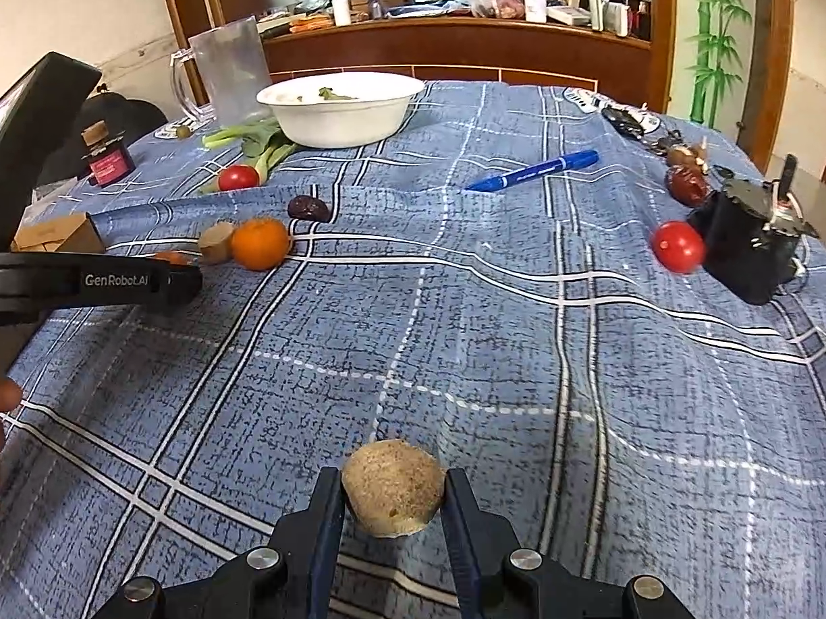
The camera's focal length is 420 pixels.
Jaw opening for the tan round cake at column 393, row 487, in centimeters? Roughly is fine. 3 centimetres.
